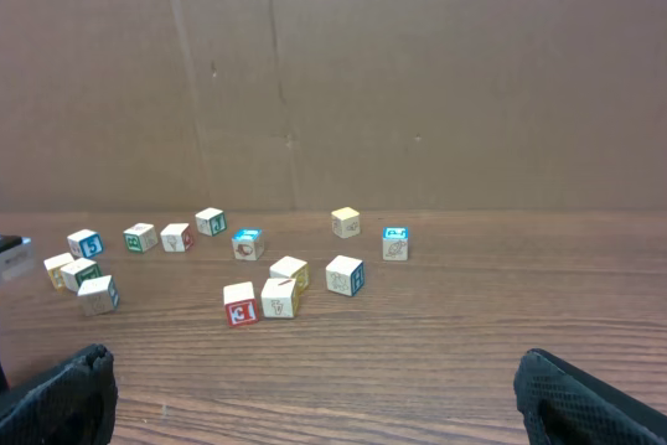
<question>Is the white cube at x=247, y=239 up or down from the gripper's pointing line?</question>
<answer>down</answer>
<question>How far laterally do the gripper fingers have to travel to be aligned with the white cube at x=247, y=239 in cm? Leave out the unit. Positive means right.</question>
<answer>-10</answer>
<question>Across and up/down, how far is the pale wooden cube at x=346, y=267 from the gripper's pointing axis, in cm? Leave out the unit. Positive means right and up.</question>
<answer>(2, -15)</answer>
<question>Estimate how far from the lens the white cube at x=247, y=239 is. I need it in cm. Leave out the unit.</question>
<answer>50</answer>
